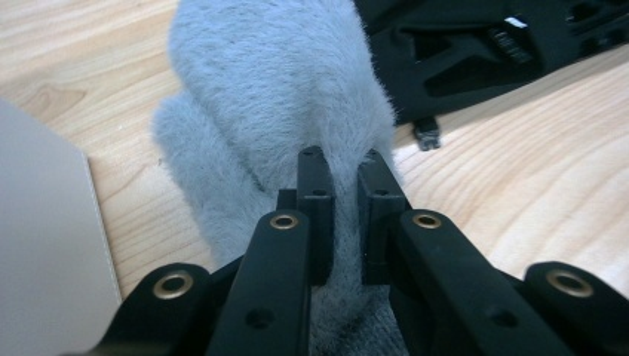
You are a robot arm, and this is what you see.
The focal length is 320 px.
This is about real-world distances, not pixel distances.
1. Based on this photo, what's the distance between point x=36, y=138 and point x=125, y=295? No need to be exact.
8 cm.
2. What depth does the camera see point x=36, y=138 at? No need to be exact.
13 cm.
3. Find the real distance, not the image one, between point x=496, y=159 and point x=68, y=116. No need to be exact.
24 cm.
4. More than 30 cm between the camera and point x=125, y=295? Write 1 for yes and 0 for no.
0
5. Where along the depth axis is point x=66, y=152, counting from the camera? No need to be exact.
15 cm.
6. Please determine how far apart point x=66, y=152 and point x=536, y=21 are. No need to be exact.
26 cm.
7. Does point x=117, y=189 fall at a range of less than 30 cm from the camera? Write 1 for yes and 0 for no.
1
